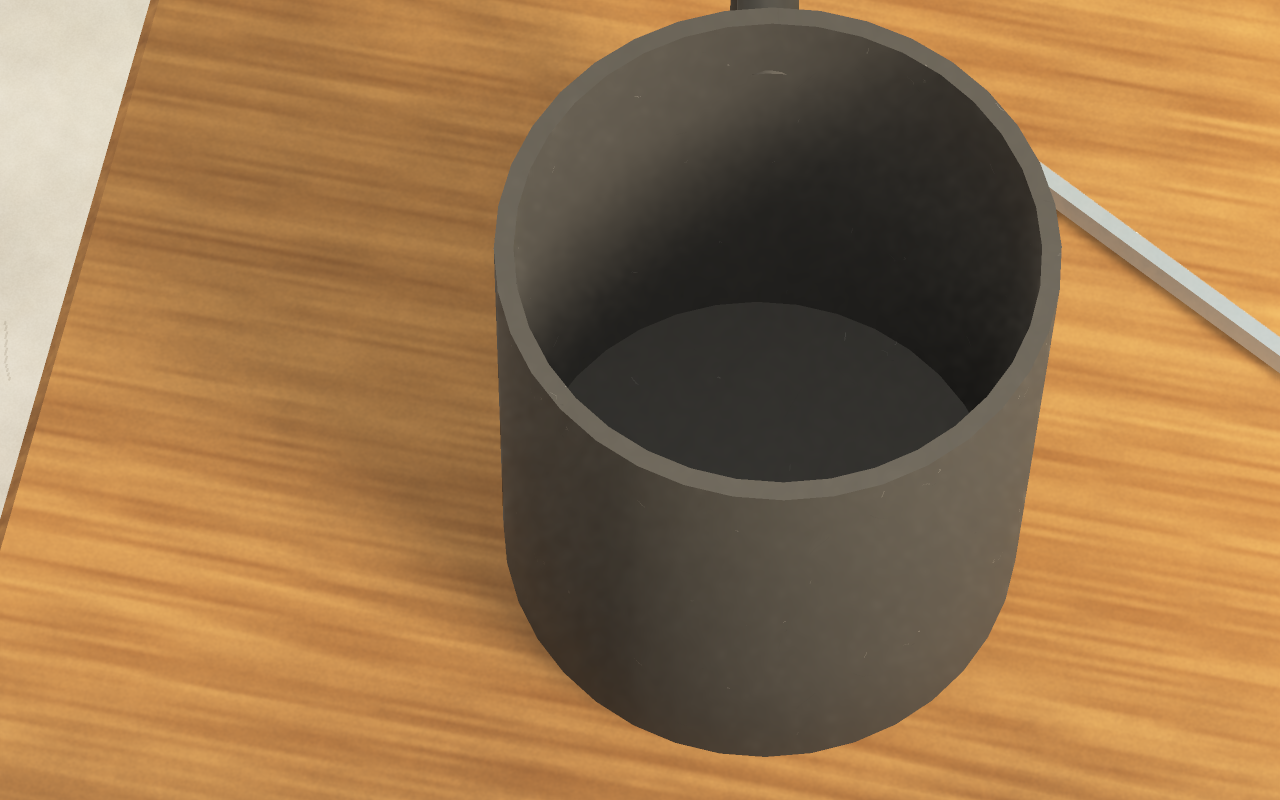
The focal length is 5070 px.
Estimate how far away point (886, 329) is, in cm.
86.6
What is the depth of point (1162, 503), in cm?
85.8
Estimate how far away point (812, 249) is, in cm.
85.3
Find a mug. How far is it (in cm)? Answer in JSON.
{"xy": [773, 336], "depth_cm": 86.8}
